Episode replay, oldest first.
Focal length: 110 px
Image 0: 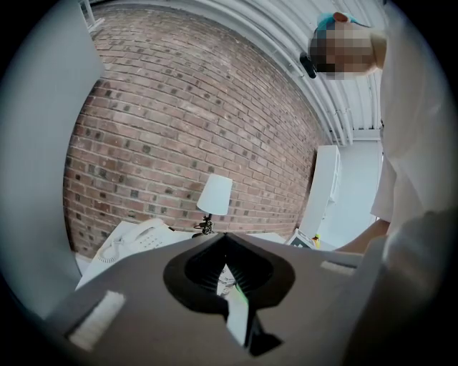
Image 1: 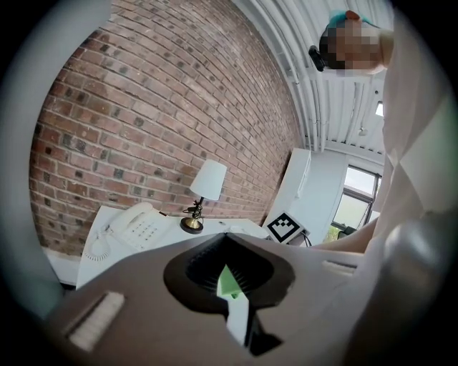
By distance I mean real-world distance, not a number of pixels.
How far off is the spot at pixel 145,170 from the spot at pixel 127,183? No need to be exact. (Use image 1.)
roughly 100 mm
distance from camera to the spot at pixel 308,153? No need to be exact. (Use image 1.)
roughly 1379 mm
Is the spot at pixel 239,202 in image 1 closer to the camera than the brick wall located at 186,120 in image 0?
nope
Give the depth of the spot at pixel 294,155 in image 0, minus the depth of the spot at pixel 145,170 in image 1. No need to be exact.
611 mm
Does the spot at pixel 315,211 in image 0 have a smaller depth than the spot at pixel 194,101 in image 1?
nope
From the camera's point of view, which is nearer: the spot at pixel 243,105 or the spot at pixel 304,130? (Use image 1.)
the spot at pixel 243,105
